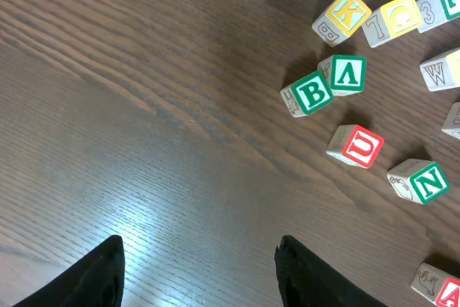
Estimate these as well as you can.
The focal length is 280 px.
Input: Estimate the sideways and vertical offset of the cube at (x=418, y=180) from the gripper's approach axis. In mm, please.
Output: right 199, then down 58
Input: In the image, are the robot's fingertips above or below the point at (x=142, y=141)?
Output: below
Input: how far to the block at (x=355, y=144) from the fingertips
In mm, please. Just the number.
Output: 208
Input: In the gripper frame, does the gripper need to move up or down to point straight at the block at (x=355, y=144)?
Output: down
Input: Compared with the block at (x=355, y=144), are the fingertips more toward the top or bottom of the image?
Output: bottom
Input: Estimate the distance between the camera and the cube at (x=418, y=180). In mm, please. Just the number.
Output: 246
